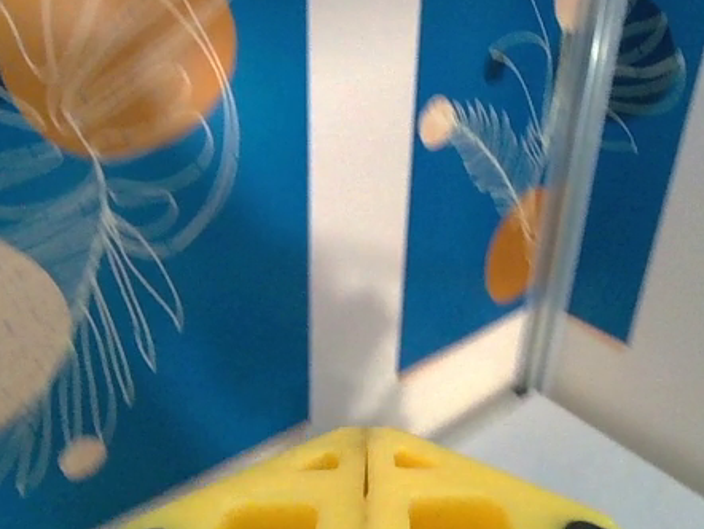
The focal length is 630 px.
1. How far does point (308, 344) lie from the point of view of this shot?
639 mm from the camera.
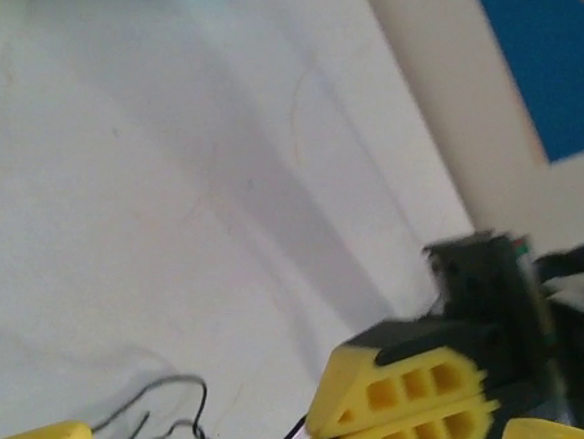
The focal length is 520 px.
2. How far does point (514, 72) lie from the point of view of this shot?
703 mm from the camera.
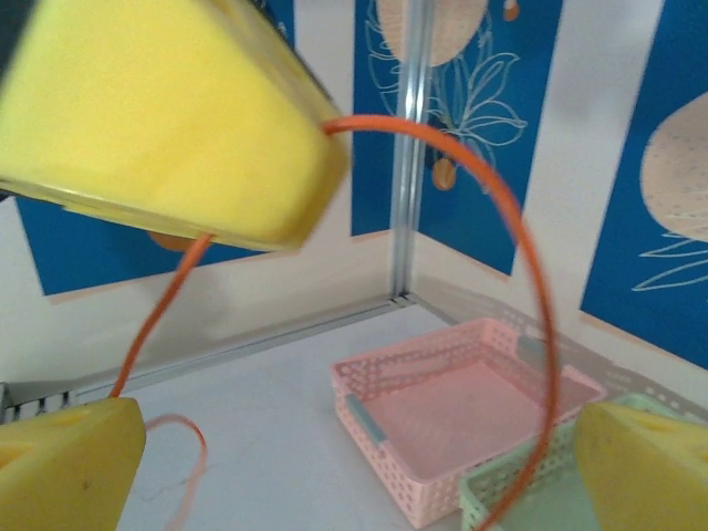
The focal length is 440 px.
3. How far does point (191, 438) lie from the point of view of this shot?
556 mm from the camera.
